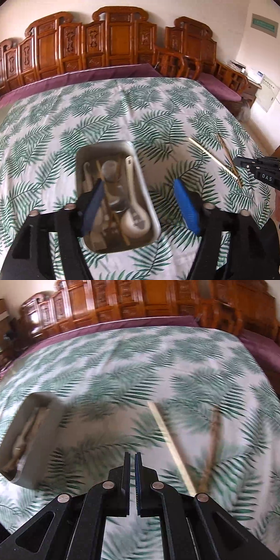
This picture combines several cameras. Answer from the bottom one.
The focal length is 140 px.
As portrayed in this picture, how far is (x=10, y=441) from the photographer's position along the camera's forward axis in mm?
228

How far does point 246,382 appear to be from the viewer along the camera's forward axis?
0.28 m

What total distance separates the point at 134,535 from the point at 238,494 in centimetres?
16.4

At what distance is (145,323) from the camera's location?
846 mm

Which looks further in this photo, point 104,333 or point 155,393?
point 104,333

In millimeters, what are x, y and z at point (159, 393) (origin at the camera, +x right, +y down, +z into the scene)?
(41, -53, 288)

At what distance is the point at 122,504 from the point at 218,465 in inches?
7.21

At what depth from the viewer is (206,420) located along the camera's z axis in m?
0.24

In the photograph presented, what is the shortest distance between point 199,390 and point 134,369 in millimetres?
171

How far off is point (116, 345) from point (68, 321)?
1.15m

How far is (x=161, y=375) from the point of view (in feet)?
1.05

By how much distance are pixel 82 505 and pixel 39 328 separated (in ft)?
6.30

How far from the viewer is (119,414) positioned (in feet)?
0.89

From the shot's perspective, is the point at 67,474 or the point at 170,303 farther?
the point at 170,303

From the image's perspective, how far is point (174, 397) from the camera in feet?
0.92

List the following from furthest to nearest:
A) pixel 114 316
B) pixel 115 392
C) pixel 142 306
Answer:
pixel 114 316 → pixel 142 306 → pixel 115 392

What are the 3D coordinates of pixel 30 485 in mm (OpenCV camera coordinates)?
(-199, 120, 185)

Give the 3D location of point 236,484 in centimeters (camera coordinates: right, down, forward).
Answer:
(15.1, 9.9, 16.8)

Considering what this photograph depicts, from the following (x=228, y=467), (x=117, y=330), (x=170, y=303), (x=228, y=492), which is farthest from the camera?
(x=170, y=303)

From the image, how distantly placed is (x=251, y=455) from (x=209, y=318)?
0.79 m

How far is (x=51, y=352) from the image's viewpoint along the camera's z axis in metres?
0.54

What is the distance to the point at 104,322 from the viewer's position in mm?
1017
